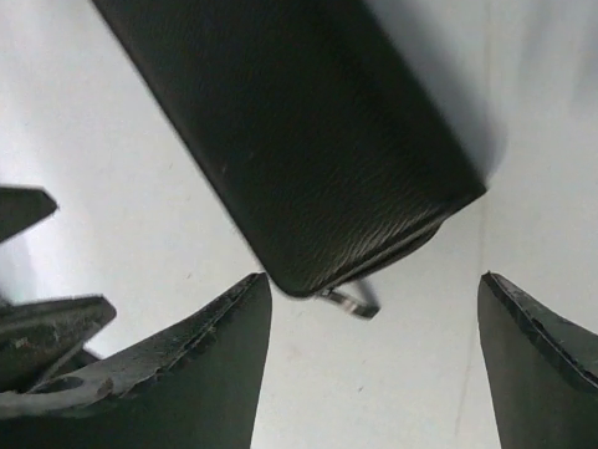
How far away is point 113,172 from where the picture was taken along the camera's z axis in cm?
34.3

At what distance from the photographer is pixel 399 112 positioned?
0.17 metres

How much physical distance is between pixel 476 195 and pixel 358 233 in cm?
4.5

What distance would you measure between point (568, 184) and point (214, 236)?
0.625 ft

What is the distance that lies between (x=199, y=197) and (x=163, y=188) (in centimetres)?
3.1

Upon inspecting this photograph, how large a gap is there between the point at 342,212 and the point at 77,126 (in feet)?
0.73

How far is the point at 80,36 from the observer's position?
1.038 ft

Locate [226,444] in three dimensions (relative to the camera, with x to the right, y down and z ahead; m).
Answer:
(-0.014, 0.042, 0.106)

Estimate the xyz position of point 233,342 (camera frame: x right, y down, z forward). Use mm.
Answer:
(-13, 24, 110)

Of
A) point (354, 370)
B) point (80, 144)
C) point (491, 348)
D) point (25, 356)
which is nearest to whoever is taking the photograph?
point (491, 348)

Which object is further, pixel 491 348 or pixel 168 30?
pixel 168 30

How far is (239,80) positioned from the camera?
8.43 inches

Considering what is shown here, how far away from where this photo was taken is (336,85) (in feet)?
0.62

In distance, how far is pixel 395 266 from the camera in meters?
0.22

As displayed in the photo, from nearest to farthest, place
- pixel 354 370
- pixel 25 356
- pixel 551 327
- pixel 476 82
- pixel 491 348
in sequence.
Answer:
pixel 551 327 → pixel 491 348 → pixel 476 82 → pixel 25 356 → pixel 354 370

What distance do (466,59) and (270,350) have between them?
0.635 feet

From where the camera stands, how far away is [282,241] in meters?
0.22

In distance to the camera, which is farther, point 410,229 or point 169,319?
point 169,319

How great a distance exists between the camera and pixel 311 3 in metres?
0.19

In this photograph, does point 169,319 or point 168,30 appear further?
point 169,319

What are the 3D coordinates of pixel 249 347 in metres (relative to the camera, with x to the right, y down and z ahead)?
(-0.011, 0.027, 0.122)

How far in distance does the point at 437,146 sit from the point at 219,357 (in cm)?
10.5

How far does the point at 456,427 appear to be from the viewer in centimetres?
23.1
